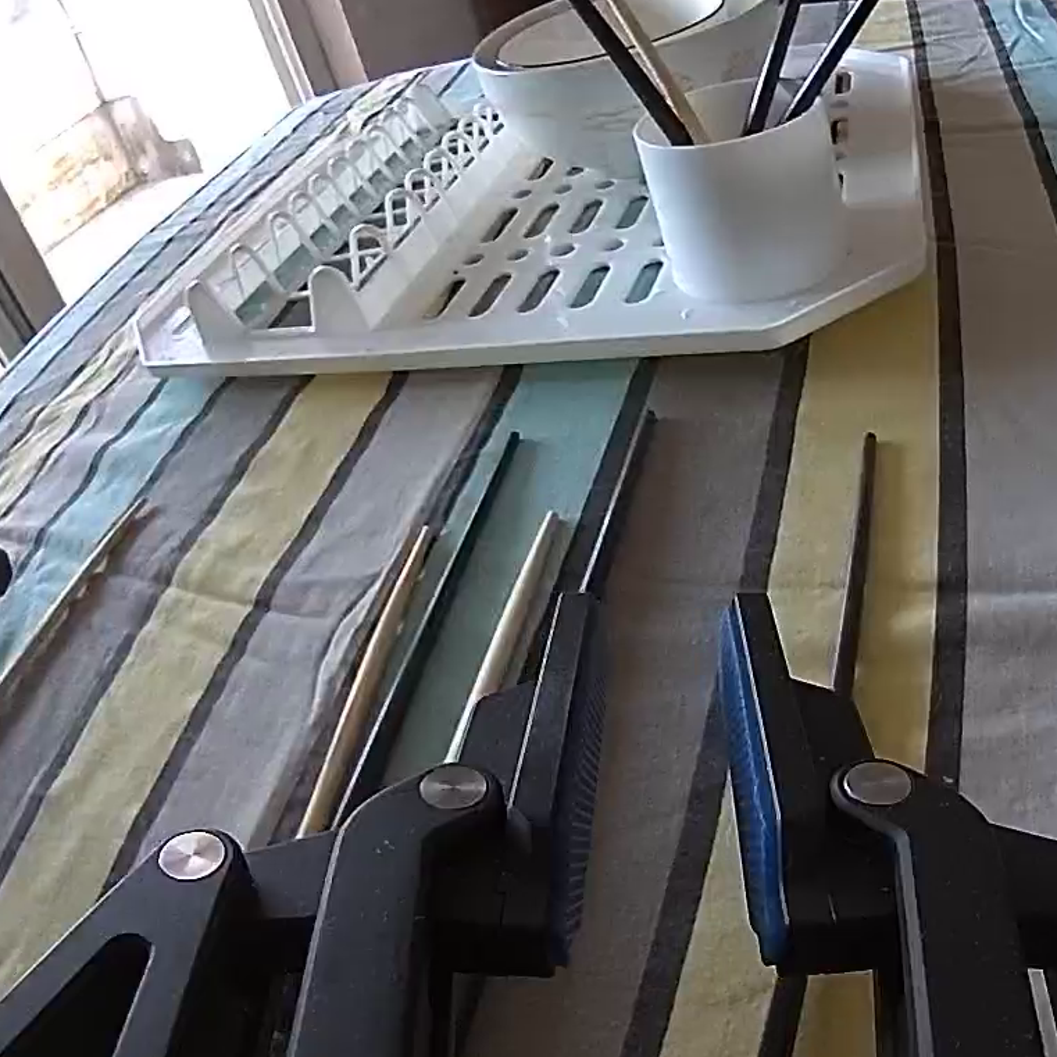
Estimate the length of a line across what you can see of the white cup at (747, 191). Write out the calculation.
Real size ≈ 6.4 cm
Opposite edges: (655, 214), (836, 169)
Apparent size = √((836 - 655)² + (214 - 169)²) = 187 px
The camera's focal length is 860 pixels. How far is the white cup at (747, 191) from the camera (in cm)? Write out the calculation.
Depth = focal length × real size / apparent size = 860 × 6.4 / 187 = 29.4 cm
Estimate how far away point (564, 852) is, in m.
0.072
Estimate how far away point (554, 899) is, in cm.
6.6
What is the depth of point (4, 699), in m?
0.236
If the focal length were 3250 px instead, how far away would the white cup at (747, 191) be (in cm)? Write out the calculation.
Depth = focal length × real size / apparent size = 3250 × 6.4 / 187 = 111.2 cm
